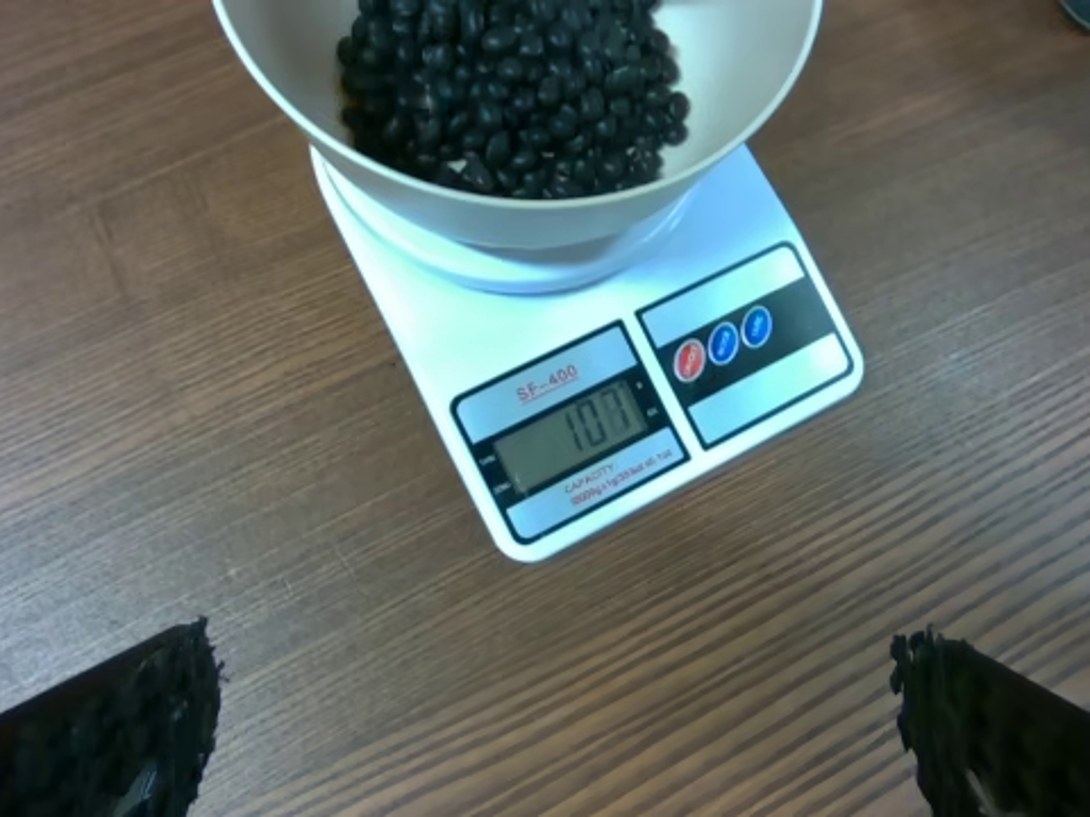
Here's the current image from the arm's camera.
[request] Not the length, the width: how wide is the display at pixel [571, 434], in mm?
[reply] 19
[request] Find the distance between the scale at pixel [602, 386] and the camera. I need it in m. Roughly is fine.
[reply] 0.26
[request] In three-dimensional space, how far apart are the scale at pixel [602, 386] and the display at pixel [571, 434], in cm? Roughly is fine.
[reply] 2
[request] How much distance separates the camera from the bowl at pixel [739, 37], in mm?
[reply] 239
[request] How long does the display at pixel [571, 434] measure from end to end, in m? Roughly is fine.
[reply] 0.05
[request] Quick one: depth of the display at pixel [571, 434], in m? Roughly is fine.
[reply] 0.25
